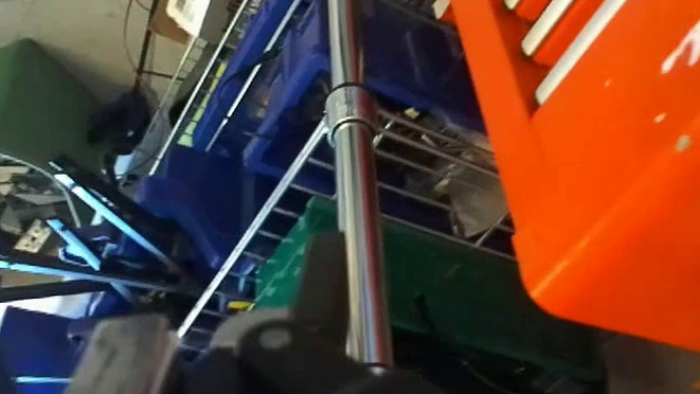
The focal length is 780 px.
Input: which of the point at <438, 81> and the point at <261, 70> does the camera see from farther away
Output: The point at <261, 70>.
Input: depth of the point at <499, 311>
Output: 23.3 inches.
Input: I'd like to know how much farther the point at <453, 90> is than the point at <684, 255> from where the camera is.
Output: 12.0 inches.
